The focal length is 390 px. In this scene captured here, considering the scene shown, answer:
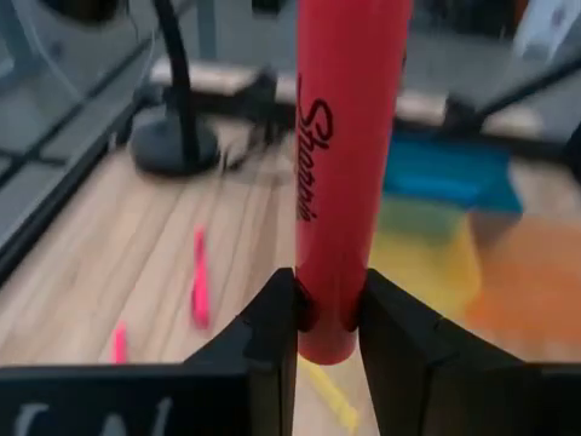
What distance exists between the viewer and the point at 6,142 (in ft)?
6.436

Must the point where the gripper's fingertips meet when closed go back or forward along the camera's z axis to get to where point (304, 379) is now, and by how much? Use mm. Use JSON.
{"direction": "forward", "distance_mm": 253}

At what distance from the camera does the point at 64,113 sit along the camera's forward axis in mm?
2178

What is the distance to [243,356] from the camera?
60 millimetres

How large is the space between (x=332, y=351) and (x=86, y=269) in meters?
0.405

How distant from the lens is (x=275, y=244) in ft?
1.572

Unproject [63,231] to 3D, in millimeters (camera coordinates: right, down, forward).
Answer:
(-270, 17, 465)

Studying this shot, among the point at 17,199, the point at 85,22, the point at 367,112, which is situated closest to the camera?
the point at 367,112

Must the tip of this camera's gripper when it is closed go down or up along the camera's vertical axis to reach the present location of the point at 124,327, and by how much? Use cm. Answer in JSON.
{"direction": "down", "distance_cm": 8.8}

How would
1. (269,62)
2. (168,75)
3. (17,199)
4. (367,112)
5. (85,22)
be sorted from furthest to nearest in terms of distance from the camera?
1. (269,62)
2. (17,199)
3. (168,75)
4. (85,22)
5. (367,112)

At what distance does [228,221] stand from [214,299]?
118 mm

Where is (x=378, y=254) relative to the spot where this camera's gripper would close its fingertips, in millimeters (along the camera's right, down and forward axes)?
(96, 25, 368)

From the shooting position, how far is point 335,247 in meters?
0.082

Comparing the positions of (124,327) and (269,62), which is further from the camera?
(269,62)

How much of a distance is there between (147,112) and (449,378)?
67.5 cm

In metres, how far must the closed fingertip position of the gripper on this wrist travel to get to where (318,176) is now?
0.046

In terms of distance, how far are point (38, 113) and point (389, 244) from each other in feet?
7.655

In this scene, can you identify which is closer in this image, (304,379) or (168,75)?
(304,379)

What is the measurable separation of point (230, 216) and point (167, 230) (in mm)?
80

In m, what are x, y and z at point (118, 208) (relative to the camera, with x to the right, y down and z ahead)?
(-0.220, -0.011, 0.500)

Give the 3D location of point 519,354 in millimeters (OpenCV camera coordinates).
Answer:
(237, 140, 397)

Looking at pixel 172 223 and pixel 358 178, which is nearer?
pixel 358 178

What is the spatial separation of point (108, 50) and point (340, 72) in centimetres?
317.1

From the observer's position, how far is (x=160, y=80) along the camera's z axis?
0.709 m

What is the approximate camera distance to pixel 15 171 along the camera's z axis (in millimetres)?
1806

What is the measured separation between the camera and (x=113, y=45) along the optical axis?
2788 millimetres

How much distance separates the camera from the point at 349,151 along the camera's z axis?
0.070 metres
